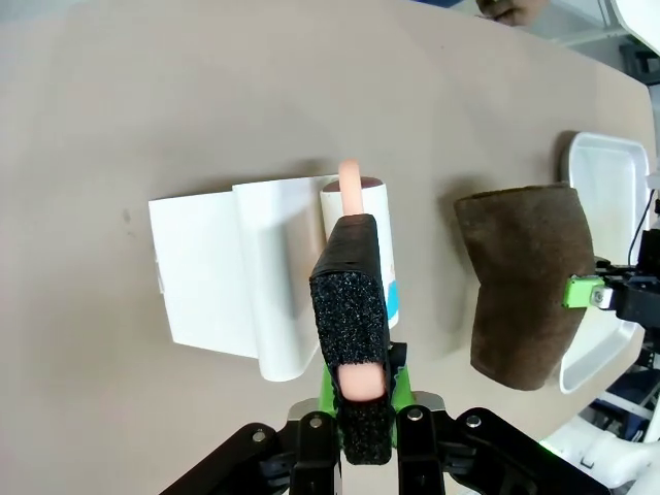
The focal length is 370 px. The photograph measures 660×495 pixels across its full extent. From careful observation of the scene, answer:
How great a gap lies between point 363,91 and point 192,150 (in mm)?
144

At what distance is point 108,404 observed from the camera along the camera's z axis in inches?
9.43

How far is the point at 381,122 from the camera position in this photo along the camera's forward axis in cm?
29.6

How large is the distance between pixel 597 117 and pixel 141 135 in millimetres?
581

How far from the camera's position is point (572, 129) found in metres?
0.405

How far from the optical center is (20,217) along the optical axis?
0.197 meters

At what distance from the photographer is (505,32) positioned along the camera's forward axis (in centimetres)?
34.0

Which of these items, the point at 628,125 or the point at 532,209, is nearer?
the point at 532,209

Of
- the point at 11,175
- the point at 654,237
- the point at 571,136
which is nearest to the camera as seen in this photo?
the point at 11,175

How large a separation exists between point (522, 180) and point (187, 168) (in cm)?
33.8

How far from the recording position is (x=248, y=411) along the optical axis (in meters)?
0.286

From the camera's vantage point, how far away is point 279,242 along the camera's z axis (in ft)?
0.605

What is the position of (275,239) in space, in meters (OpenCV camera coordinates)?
(-0.027, -0.007, 0.183)

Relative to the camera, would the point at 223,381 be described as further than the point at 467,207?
No

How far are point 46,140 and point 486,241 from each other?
35.0 cm

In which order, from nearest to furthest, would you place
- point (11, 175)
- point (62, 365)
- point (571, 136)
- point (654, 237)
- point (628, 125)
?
point (11, 175), point (62, 365), point (654, 237), point (571, 136), point (628, 125)

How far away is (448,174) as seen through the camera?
1.081 feet

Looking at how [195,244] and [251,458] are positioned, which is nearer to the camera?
[251,458]

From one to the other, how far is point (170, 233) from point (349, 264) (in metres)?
0.167

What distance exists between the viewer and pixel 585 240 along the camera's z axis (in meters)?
0.248

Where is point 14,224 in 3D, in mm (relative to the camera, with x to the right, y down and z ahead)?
(-222, -20, 196)

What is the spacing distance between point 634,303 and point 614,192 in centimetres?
34.8

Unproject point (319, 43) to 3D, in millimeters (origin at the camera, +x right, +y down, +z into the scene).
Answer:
(-9, -166, 265)
